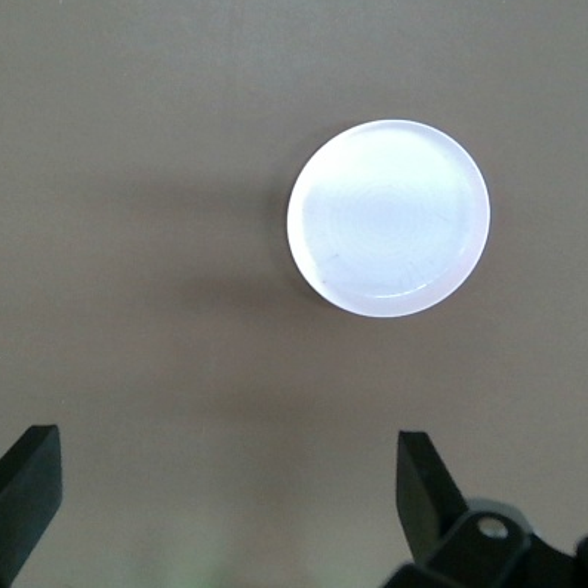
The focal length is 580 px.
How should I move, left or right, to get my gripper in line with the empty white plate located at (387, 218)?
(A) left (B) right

B

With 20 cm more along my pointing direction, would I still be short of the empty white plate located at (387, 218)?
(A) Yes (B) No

A

